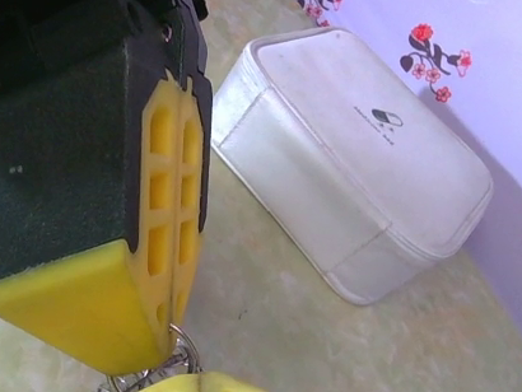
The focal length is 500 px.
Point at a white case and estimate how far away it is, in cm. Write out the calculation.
Pixel: (378, 191)
Endpoints: (241, 58), (442, 258)
Span in the image = sqrt((442 - 241)**2 + (258 - 58)**2) = 284 px
Physical span ~ 23.9 cm
Distance from the camera = focal length * physical span / span in the image = 500 * 23.9 / 284 = 42.1 cm
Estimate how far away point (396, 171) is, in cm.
43.9
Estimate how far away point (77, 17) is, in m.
0.09
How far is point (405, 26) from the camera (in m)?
0.70
